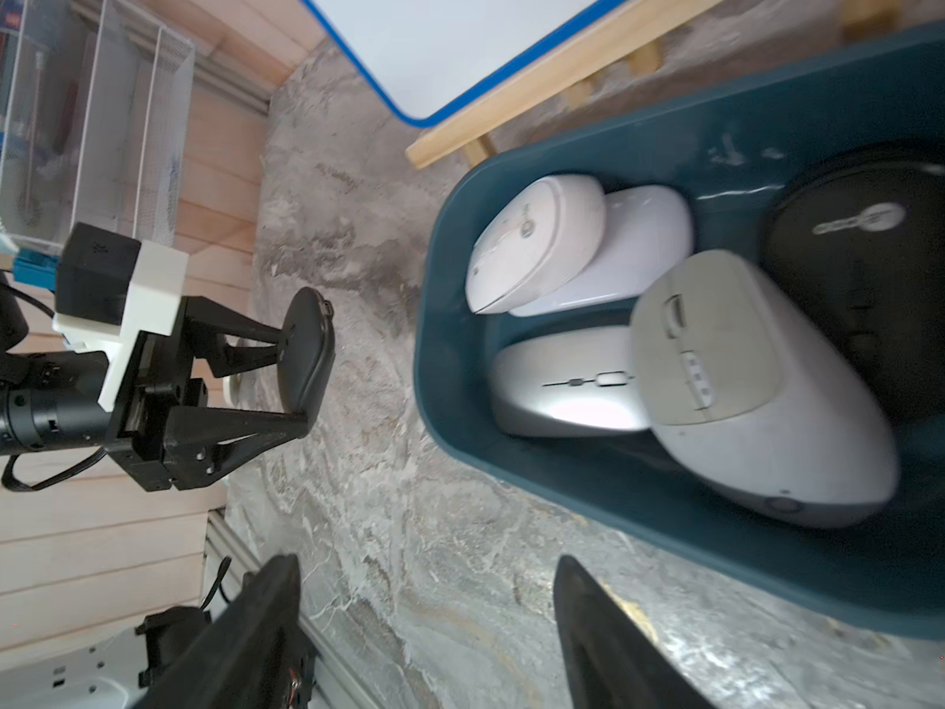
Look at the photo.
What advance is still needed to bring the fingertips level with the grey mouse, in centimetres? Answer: 13.5
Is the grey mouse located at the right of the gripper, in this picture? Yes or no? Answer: yes
